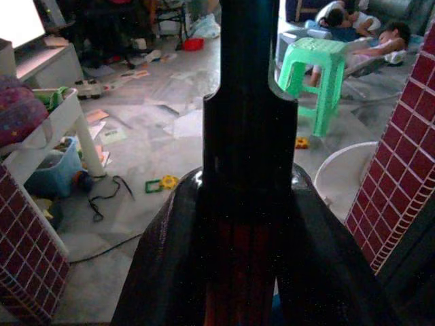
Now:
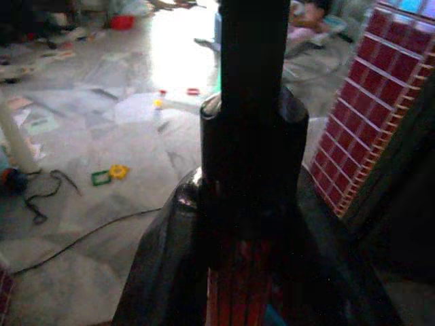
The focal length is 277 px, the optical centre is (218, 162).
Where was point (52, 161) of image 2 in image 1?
[116, 167]
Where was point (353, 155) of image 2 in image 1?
[403, 187]
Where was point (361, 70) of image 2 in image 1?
[415, 93]
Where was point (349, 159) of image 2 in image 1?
[399, 190]
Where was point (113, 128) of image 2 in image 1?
[171, 141]
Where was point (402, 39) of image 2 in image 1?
out of view
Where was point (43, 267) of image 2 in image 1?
[94, 260]
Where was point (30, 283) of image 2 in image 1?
[82, 273]
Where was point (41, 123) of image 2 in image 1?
[112, 133]
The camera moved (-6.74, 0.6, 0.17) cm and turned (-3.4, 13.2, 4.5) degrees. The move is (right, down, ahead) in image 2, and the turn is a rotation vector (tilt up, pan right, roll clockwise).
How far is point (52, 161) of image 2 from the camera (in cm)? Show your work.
Match in image 1: (116, 167)
Lens distortion: small
Without the rotation = (116, 167) rotated by (3.4, -13.2, -4.5) degrees = (35, 162)
Disparity in x = 35 - 52 = -17 px
Pixels from centre = 35 - 218 = -183 px
Depth = (focal length * move right - pixels from centre * move ahead) / disparity = (277 * (-6.74) - (-183) * 0.17) / (-17) = (-1866.98 - (-31.11)) / (-17) = -1835.87 / (-17) = 108.0 cm
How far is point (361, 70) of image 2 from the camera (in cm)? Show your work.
Match in image 1: (415, 93)
Lens distortion: small
Without the rotation = (415, 93) rotated by (3.4, -13.2, -4.5) degrees = (328, 73)
Disparity in x = 328 - 361 = -33 px
Pixels from centre = 328 - 218 = 110 px
Depth = (focal length * move right - pixels from centre * move ahead) / disparity = (277 * (-6.74) - 110 * 0.17) / (-33) = (-1866.98 - 18.7) / (-33) = -1885.68 / (-33) = 57.1 cm
